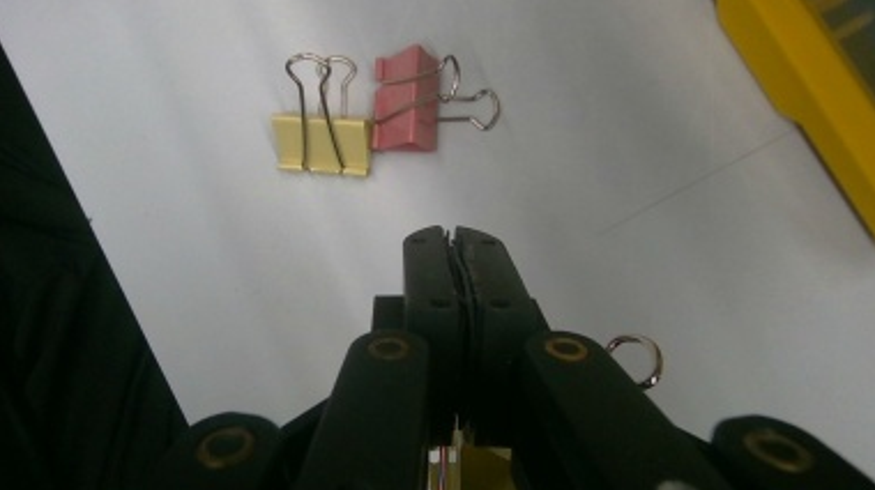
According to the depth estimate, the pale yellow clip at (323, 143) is 219 millimeters from the camera.
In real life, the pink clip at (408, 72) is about 43 millimeters long.
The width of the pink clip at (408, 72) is 29 millimeters.
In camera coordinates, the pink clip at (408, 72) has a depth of 212 millimeters.
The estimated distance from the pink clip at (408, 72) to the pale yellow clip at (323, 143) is 47 millimeters.
